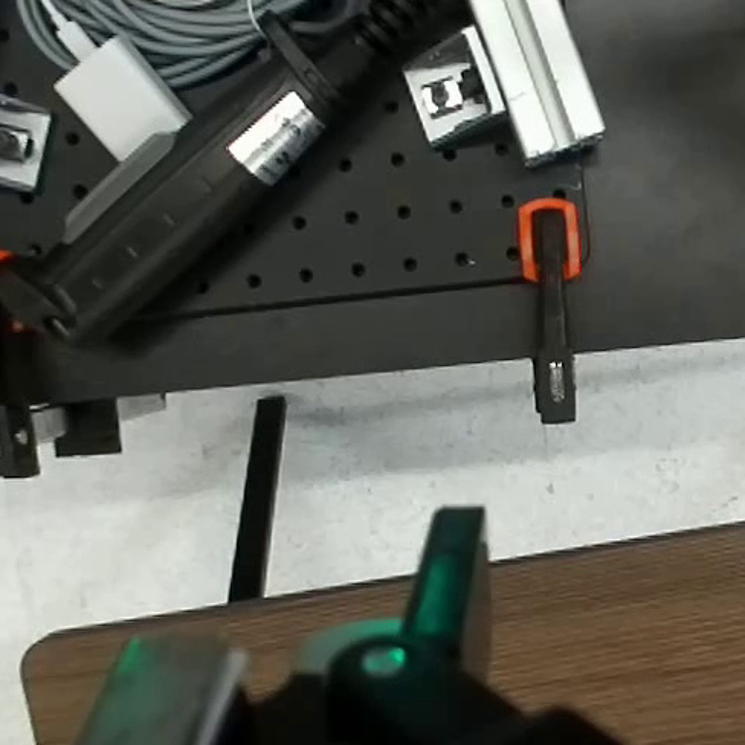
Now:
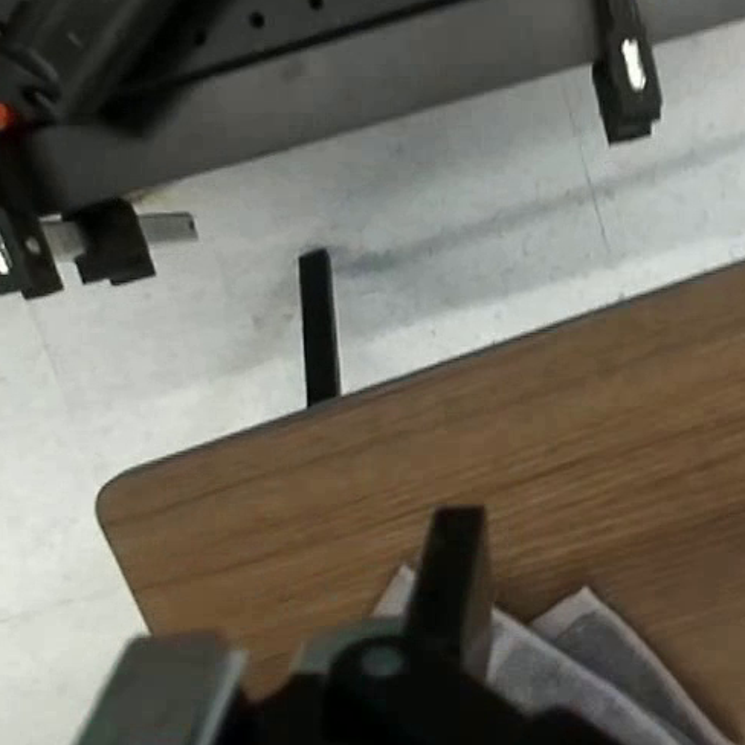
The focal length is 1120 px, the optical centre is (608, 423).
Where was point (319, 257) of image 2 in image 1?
[277, 403]
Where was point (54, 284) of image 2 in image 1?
[32, 469]
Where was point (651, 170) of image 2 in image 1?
[598, 379]
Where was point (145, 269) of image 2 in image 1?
[113, 445]
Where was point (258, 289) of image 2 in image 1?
[214, 422]
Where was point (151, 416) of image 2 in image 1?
[86, 522]
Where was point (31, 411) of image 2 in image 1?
out of view
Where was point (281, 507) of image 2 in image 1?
hidden
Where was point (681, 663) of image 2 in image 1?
out of view
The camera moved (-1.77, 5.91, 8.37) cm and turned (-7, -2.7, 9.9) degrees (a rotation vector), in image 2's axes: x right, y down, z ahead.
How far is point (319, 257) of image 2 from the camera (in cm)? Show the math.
In image 1: (277, 403)
Lens distortion: small
With the camera's turn undone = (277, 403) rotated by (7, 2.7, -9.9) degrees = (321, 320)
Parallax in y = 320 − 257 = 63 px
Pixels from centre = 320 − 423 = -103 px
Depth = (focal length × move down − pixels from centre × move ahead) / parallax = (1120 × 5.91 − (-103) × 8.37) / 63 = (6619.2 − (-862.11)) / 63 = 7481.31 / 63 = 118.8 cm
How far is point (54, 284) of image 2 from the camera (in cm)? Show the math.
In image 1: (32, 469)
Lens distortion: small
With the camera's turn undone = (32, 469) rotated by (7, 2.7, -9.9) degrees = (103, 425)
Parallax in y = 425 − 284 = 141 px
Pixels from centre = 425 − 423 = 2 px
Depth = (focal length × move down − pixels from centre × move ahead) / parallax = (1120 × 5.91 − 2 × 8.37) / 141 = (6619.2 − 16.74) / 141 = 6602.46 / 141 = 46.8 cm
